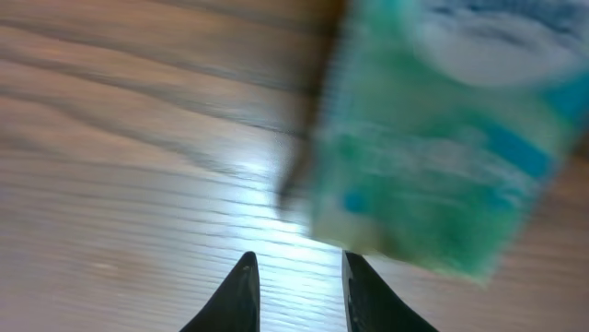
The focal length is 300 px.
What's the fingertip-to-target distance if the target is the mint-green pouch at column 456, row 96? The separation between the fingertips and the mint-green pouch at column 456, row 96 measures 7.0 cm.
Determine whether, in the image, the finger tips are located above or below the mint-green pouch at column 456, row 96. In the image, the finger tips are below the mint-green pouch at column 456, row 96.
